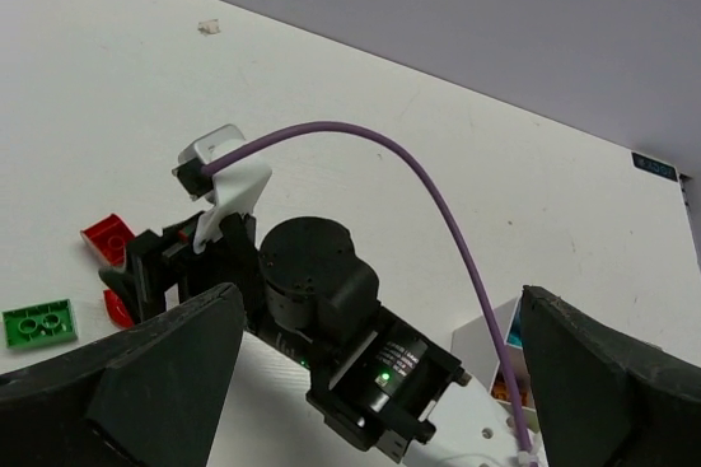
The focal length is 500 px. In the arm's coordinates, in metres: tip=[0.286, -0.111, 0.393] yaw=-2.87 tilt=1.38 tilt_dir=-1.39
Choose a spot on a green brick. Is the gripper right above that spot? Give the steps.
Green brick: at (38, 325)
Spot straight below the gripper: (211, 429)
Gap right in the picture ~ -0.156 m
Gap up in the picture ~ 0.073 m
Picture right, in the arm's axes = (cos(yaw), sin(yaw)) = (cos(-2.87), sin(-2.87)) = (-0.963, -0.268)
Picture up, in the arm's axes = (-sin(yaw), cos(yaw)) = (0.268, -0.963)
Move = gap right * picture right + gap up * picture up = -0.156 * (-0.963, -0.268) + 0.073 * (0.268, -0.963) = (0.170, -0.028) m
Target = tip + move = (0.286, -0.111) + (0.170, -0.028) = (0.456, -0.139) m
Distance to move = sqrt(0.170**2 + (-0.028)**2) = 0.172 m
Lined up (within 0.02 m)? 0.172 >= 0.02, so no
